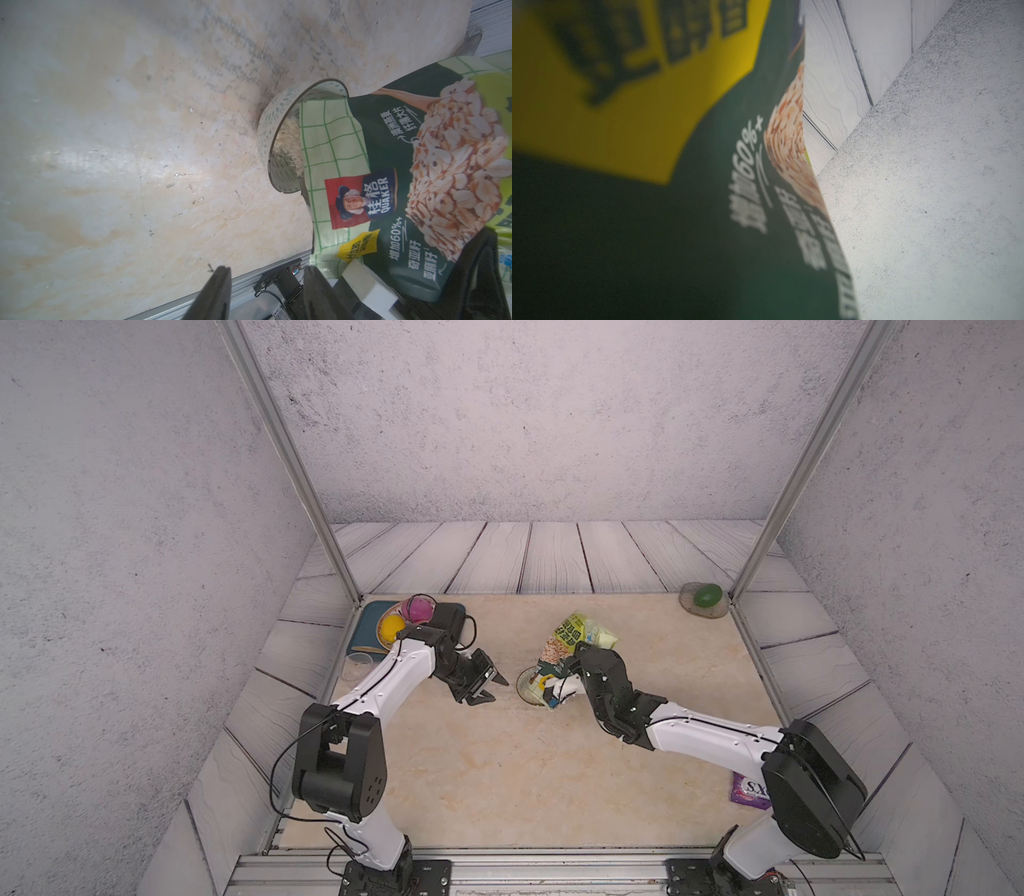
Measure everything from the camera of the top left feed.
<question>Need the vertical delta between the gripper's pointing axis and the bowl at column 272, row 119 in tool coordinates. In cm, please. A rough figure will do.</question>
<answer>6 centimetres up</answer>
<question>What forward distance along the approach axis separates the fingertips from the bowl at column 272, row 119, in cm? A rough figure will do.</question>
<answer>9 centimetres</answer>
